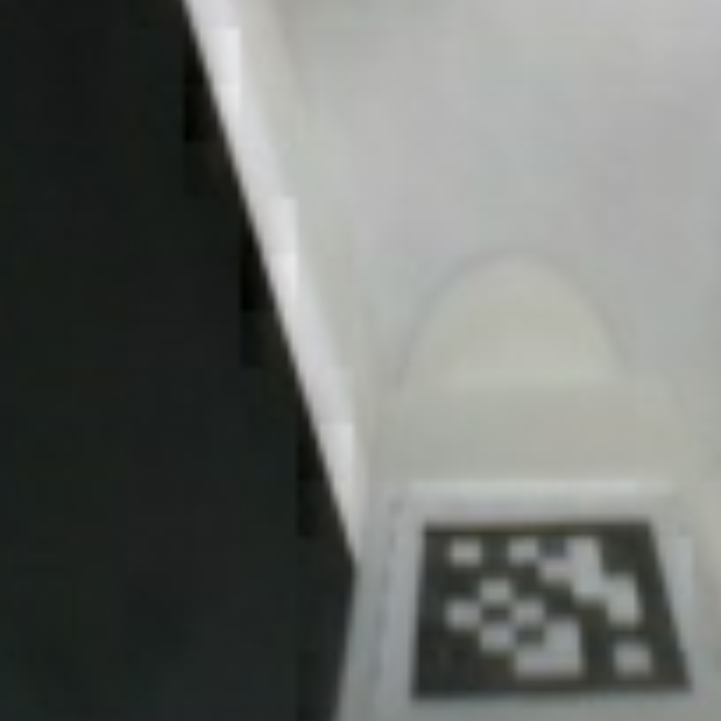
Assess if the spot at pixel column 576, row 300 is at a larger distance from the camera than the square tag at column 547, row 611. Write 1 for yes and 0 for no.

1

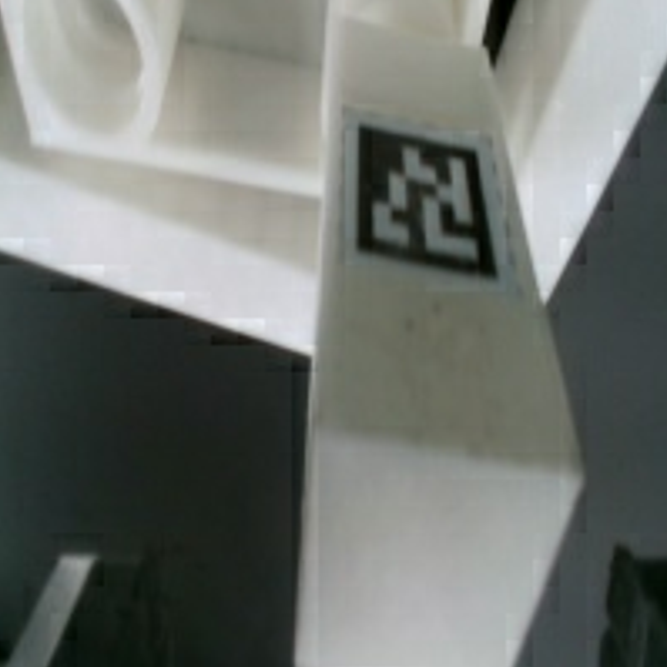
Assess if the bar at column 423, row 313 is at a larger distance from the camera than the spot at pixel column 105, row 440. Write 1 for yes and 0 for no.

0

